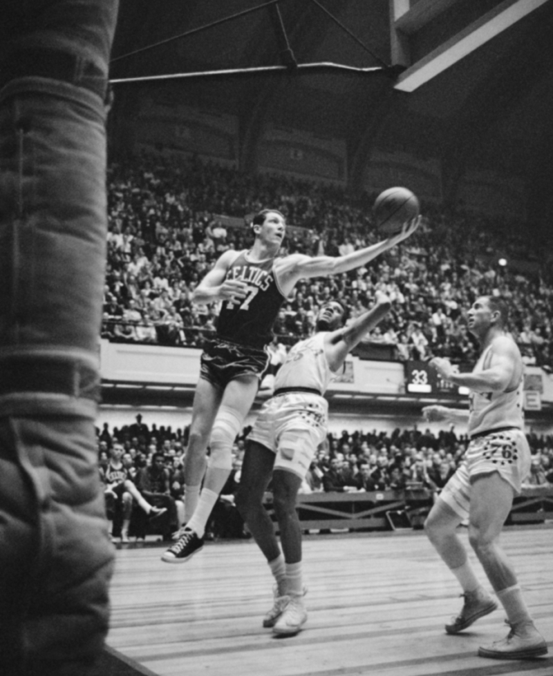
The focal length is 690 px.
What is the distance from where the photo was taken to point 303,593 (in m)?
4.18

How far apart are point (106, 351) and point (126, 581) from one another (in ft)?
33.0

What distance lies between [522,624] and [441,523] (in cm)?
73

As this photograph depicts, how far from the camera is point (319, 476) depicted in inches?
537

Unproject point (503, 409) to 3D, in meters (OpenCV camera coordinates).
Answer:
(1.28, 0.40, 3.88)

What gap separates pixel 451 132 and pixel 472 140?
948mm

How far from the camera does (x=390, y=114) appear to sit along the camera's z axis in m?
26.5

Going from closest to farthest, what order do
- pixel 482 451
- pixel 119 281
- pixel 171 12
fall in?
1. pixel 482 451
2. pixel 119 281
3. pixel 171 12

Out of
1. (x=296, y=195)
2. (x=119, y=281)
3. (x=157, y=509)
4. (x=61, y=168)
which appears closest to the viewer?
(x=61, y=168)

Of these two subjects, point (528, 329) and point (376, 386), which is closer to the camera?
point (376, 386)

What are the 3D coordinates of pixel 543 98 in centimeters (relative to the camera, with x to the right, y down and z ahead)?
(1011, -908, 2614)

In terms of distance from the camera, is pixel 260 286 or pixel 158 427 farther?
pixel 158 427

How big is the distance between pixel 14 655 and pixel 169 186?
22.3 m

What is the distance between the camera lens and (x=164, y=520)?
11.0 meters

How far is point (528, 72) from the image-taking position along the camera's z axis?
82.3ft

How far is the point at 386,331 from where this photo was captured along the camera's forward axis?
67.6 feet

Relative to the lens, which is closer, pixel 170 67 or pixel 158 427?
pixel 158 427

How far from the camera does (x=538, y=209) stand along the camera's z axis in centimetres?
2991

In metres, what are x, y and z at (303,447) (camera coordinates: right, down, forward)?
(0.17, 0.67, 4.24)

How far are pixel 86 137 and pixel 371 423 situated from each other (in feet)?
67.1

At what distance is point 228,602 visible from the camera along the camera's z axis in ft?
17.0

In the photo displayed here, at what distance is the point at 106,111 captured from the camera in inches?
40.6

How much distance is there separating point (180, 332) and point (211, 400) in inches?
508
